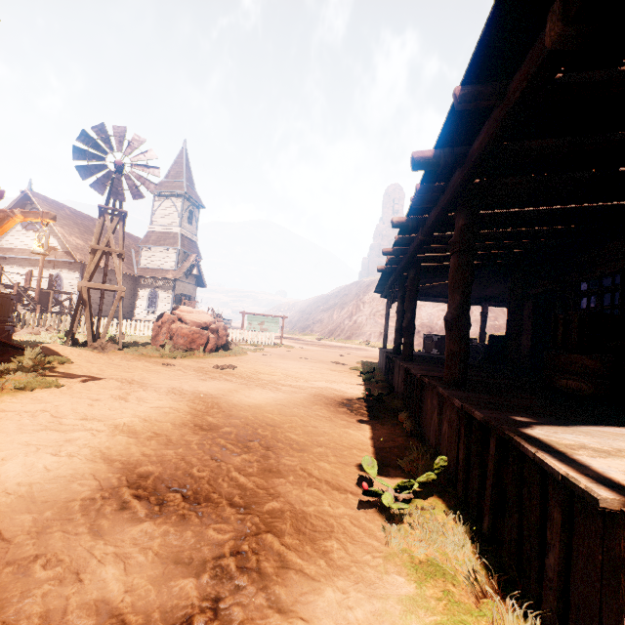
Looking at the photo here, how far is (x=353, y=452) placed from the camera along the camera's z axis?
406 cm

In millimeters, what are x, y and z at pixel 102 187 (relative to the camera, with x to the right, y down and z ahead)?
(-7713, -4563, 11453)

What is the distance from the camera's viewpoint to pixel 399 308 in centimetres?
1062

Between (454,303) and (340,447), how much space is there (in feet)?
8.15

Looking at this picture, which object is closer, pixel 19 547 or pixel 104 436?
pixel 19 547

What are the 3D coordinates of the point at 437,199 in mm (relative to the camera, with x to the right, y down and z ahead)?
(1821, -1650, 4570)

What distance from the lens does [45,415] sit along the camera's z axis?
429 cm

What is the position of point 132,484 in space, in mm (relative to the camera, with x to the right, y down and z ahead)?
(-1636, 1565, 2838)

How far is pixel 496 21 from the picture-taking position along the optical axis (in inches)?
80.4

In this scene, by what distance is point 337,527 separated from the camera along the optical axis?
248 cm

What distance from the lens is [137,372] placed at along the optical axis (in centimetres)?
801

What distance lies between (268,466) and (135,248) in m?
36.4

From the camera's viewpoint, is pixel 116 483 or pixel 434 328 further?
pixel 434 328

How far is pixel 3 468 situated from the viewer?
2883 millimetres

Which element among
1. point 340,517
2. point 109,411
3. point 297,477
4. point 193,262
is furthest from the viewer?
point 193,262

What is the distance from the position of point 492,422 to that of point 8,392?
23.6 ft

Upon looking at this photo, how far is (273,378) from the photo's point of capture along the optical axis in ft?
30.0

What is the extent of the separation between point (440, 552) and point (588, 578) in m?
1.03

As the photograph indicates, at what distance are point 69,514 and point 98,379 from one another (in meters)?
5.38

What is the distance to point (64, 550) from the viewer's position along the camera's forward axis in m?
2.00

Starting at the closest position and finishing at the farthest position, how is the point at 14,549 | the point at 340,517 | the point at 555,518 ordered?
the point at 555,518 < the point at 14,549 < the point at 340,517

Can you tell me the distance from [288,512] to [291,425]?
90.6 inches

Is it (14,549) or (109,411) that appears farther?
(109,411)
